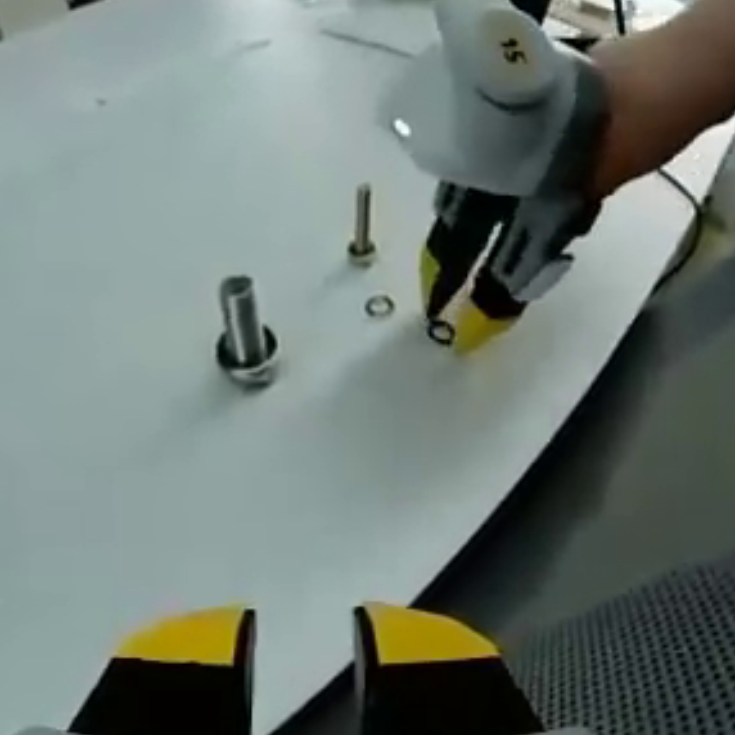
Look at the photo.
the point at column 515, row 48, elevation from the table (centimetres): 20.0
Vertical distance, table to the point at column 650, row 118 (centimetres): 17.2
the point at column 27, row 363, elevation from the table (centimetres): 0.0
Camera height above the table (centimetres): 25.7
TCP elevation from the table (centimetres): 12.7
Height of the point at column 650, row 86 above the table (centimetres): 18.4
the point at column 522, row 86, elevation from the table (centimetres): 18.9
